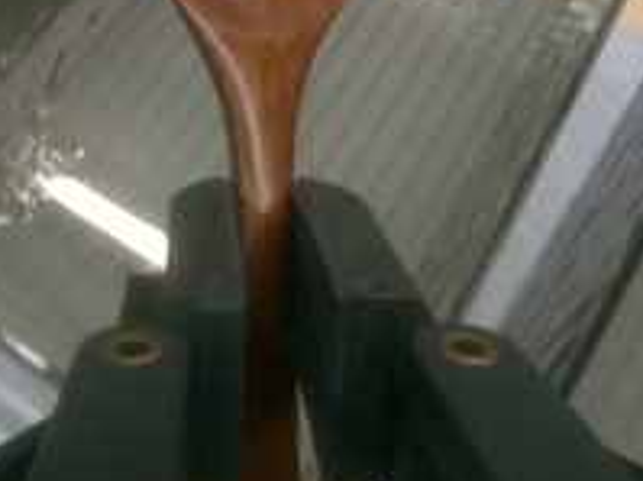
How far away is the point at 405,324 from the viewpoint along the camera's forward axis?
7.8 centimetres

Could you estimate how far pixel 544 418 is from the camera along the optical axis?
65mm

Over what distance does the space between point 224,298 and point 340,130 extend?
198 mm

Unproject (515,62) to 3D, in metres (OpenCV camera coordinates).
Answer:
(0.075, -0.071, 0.290)

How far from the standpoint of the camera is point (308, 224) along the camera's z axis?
3.60 inches

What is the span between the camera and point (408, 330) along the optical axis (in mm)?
78

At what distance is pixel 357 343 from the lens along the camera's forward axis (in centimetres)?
7.7

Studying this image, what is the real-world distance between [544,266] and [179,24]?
16.0cm

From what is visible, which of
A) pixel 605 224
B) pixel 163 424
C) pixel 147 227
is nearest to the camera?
pixel 163 424

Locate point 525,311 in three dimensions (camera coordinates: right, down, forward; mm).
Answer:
(63, 22, 242)

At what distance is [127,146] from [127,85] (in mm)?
26

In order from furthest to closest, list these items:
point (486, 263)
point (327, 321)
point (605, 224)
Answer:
point (605, 224)
point (486, 263)
point (327, 321)

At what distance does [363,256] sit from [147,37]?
0.209 meters

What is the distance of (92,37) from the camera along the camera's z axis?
0.258 metres

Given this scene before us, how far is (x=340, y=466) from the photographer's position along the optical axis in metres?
0.080

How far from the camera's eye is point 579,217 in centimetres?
25.2

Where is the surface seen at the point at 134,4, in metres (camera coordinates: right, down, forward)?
(-0.074, -0.094, 0.266)

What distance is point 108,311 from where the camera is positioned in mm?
230

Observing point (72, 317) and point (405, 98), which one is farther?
point (405, 98)

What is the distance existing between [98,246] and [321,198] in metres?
0.158

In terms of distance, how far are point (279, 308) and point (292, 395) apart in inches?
0.45

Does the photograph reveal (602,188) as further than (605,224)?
Yes

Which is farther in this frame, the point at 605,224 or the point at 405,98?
the point at 405,98
